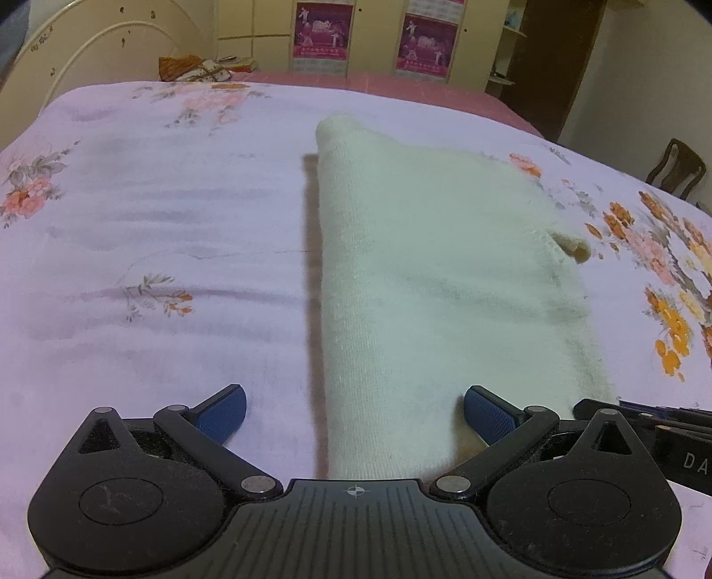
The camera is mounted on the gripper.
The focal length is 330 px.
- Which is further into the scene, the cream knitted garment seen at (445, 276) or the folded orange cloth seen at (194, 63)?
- My answer is the folded orange cloth.
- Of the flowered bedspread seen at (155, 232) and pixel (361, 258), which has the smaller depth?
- Pixel (361, 258) sits closer.
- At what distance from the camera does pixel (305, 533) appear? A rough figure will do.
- About 5 centimetres from the camera.
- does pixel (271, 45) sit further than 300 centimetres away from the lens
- no
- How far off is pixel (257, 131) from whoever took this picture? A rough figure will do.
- Pixel (257, 131) sits about 29 centimetres away.
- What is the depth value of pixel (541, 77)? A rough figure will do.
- Somewhere near 221 centimetres.
